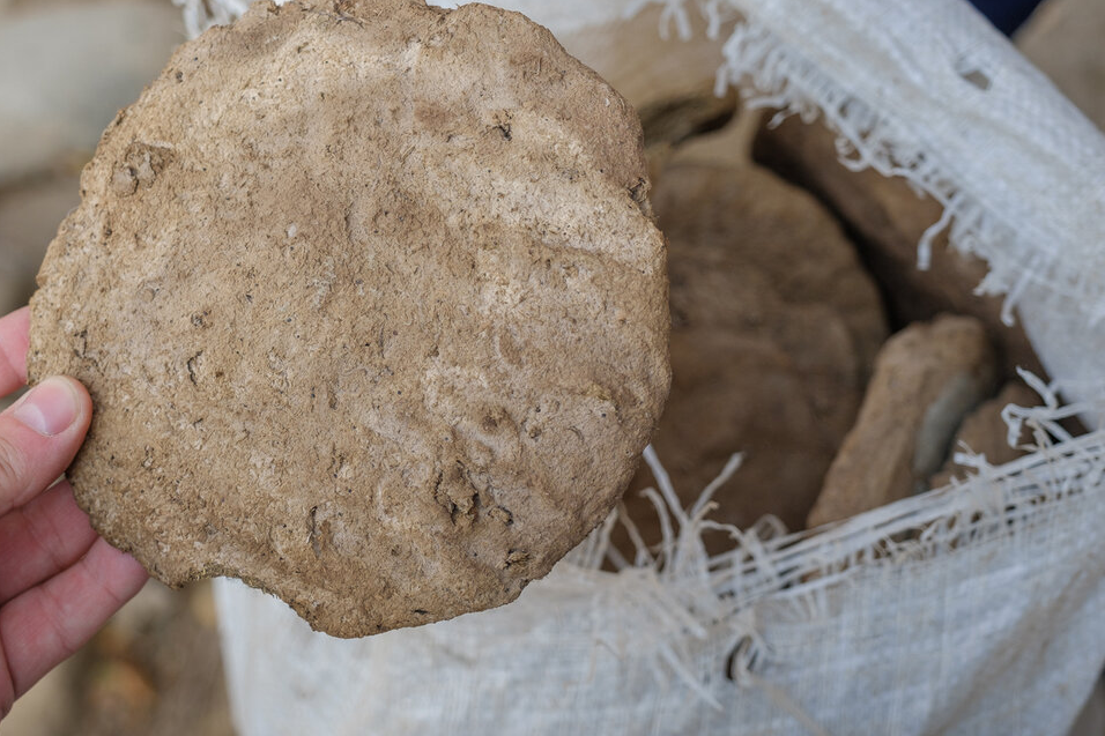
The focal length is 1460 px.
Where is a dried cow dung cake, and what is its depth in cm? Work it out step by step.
Position in the image: (362, 306)
Edges: (178, 584), (528, 24)
Size in pixels = √((528 − 178)² + (584 − 24)²) = 660 px
True size ≈ 18.1 cm
Depth = focal length × true size / size in pixels = 1460 × 18.1 / 660 = 40.0 cm
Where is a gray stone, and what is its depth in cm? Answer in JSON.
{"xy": [9, 88], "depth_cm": 85.2}
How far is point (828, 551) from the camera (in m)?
0.472
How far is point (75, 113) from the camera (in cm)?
85.7
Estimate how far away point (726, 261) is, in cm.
61.2
